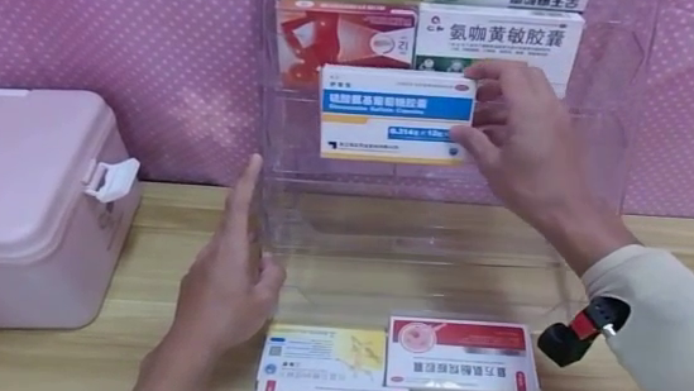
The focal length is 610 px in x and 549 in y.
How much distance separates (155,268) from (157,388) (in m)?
0.231

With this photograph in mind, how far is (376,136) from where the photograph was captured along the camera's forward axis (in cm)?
50.8

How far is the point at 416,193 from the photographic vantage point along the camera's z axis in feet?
2.327

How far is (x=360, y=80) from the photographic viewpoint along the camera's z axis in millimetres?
492

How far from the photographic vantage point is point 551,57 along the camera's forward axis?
49.5cm

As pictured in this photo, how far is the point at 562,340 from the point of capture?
1.350ft

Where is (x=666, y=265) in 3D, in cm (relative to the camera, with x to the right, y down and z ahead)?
(20.0, 4.8, 36.5)

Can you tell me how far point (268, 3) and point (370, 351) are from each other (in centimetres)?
34.0

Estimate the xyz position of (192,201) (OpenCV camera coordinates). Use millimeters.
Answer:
(-179, 8, 723)

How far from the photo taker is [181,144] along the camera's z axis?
69.4cm

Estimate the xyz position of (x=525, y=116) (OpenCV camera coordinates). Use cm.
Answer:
(12.6, -6.1, 42.3)

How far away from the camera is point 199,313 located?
0.458 metres

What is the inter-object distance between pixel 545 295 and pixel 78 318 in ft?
1.468

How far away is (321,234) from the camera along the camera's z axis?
64.6cm

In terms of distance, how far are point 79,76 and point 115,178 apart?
137mm

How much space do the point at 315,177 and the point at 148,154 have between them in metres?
0.196

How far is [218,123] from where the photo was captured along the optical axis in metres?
0.653
